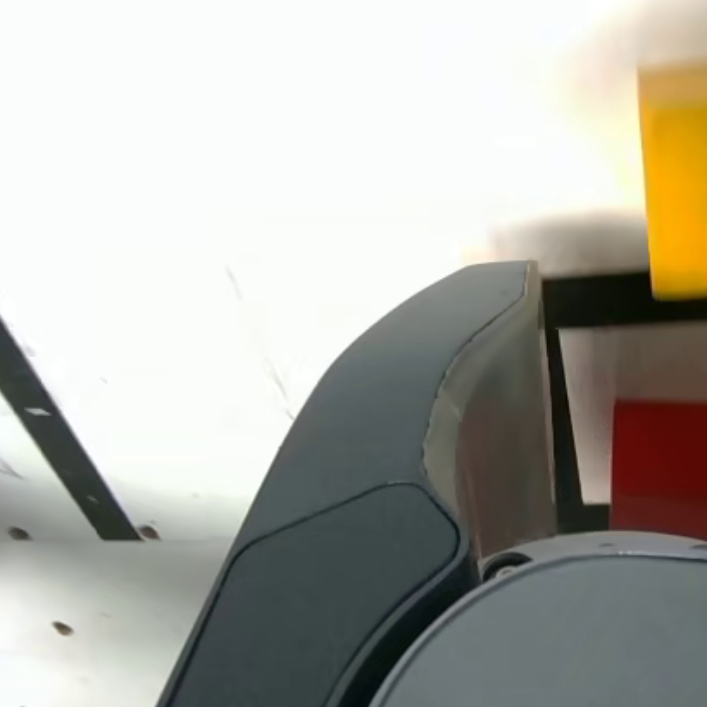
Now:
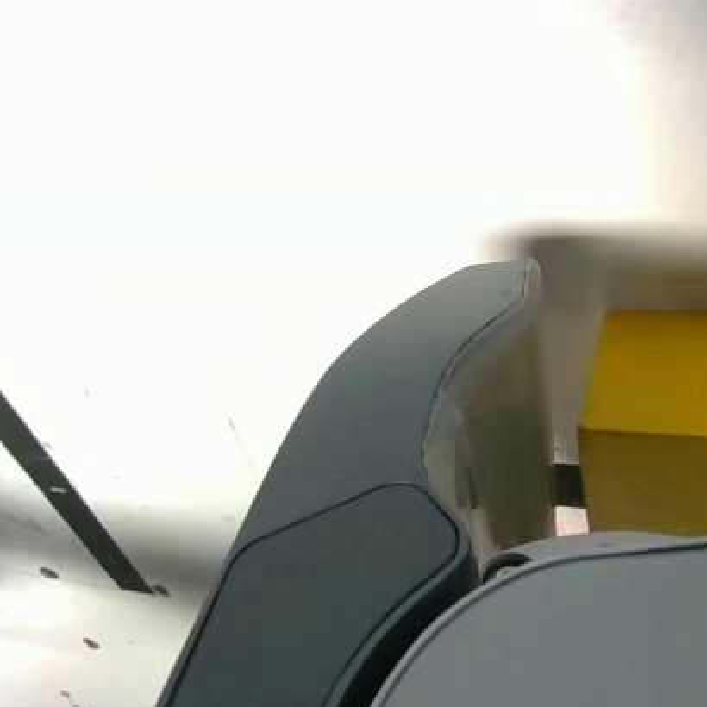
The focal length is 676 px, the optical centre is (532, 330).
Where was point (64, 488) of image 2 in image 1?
[45, 410]
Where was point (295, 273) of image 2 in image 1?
[316, 74]
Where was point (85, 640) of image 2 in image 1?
[55, 625]
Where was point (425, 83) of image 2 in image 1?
out of view
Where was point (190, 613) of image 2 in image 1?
[182, 559]
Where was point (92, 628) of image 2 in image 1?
[66, 606]
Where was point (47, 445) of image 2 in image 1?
[28, 353]
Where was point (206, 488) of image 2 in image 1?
[207, 379]
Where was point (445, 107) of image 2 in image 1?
out of view
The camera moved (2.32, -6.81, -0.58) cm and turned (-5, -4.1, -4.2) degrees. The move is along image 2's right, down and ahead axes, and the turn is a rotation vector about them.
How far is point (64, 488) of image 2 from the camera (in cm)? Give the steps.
In image 1: (45, 410)
Lens distortion: too large to triangulate
Estimated depth ≈ 26.5 cm
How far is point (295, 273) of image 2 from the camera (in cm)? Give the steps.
In image 1: (316, 74)
Lens distortion: small
With the camera's turn undone = (316, 74) rotated by (5, 4.1, 4.2) degrees = (383, -4)
Parallax in y = -4 - 273 = -277 px
Pixels from centre = -4 - 330 = -334 px
Depth = (focal length × move down - pixels from centre × move ahead) / parallax = (676 × (-6.81) - (-334) × (-0.58)) / (-277) = (-4603.56 - 193.72) / (-277) = -4797.28 / (-277) = 17.3 cm
